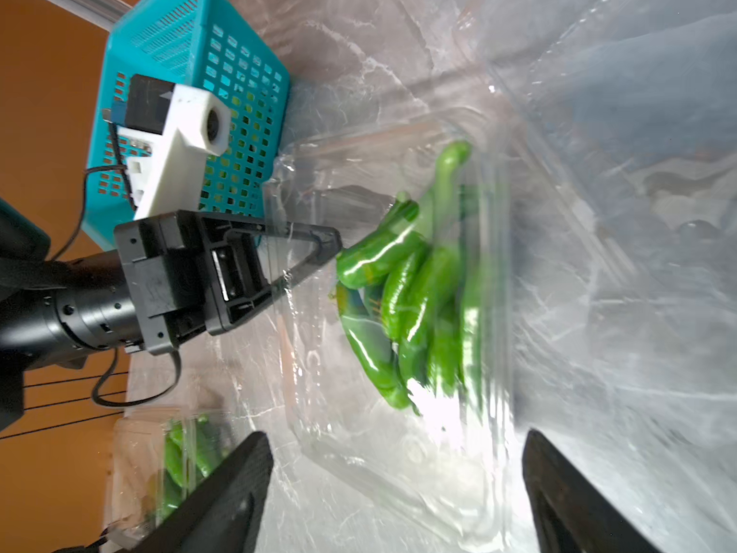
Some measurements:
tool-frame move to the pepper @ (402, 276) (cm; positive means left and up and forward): 0, 1, 9
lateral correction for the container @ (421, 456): right
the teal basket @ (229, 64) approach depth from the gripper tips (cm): 26
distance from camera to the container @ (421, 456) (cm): 22
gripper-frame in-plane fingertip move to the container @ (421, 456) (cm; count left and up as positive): -2, -12
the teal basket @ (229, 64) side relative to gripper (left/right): left
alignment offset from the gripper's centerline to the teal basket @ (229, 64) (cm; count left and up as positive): 15, 11
